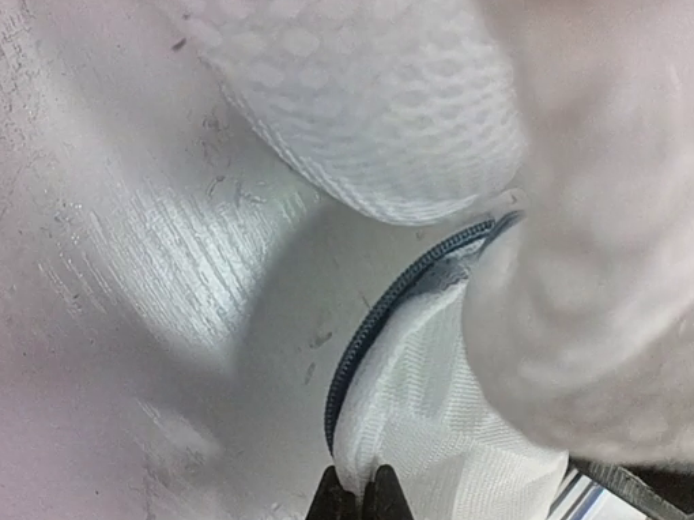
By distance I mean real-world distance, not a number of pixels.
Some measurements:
[request] Find the distance between the point at (18, 302) and the point at (510, 511). Reply in plain English.
[reply] Roughly 152 millimetres in a straight line.
[request] For this image, determine the depth of the point at (302, 262). Reply in plain English.
[reply] About 104 millimetres from the camera.
[request] Quick one: the point at (448, 372) nearer the lens than the point at (510, 511)?
[reply] yes
[request] How far away does the point at (456, 251) sit from the point where this was shot? Reply in plain English.
[reply] 118 millimetres from the camera.
[request] Depth check: is the point at (18, 302) in front of the point at (493, 406) from the camera's point of view?
[reply] yes
[request] Tell me the distance from the viewpoint to the point at (119, 451). Reply in plain English.
[reply] The camera is 89 millimetres from the point at (119, 451).
